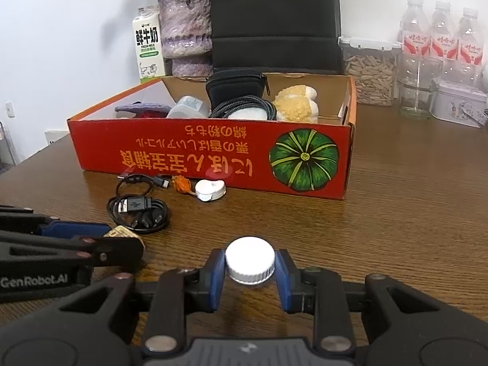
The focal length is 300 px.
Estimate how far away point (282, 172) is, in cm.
26.2
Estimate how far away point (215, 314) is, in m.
0.168
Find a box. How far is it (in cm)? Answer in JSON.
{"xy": [272, 156], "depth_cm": 25.6}
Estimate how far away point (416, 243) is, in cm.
20.4
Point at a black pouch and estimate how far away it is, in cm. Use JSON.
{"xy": [228, 84], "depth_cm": 33.6}
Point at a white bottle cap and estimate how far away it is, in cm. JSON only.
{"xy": [250, 257], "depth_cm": 14.9}
